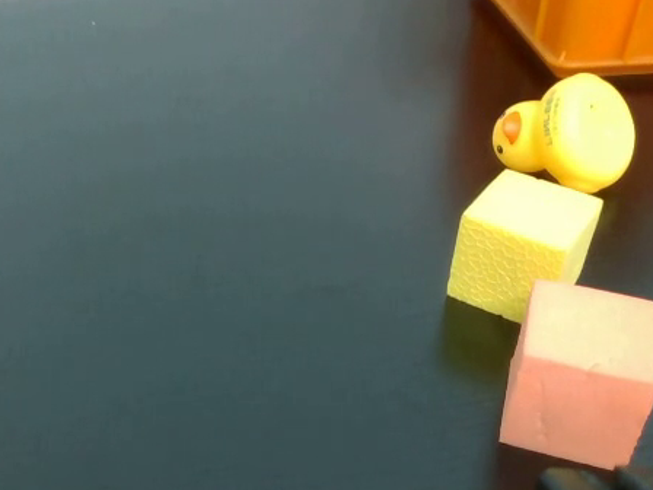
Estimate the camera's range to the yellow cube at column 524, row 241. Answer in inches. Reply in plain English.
The yellow cube at column 524, row 241 lies at roughly 10.5 inches from the camera.

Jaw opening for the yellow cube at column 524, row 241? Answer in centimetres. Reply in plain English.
The yellow cube at column 524, row 241 is roughly 4.3 centimetres across.

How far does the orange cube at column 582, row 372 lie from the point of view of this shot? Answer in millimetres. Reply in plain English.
The distance from the camera to the orange cube at column 582, row 372 is 225 millimetres.

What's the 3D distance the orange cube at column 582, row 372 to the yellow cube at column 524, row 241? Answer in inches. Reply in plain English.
The yellow cube at column 524, row 241 lies at a distance from the orange cube at column 582, row 372 of about 2.2 inches.

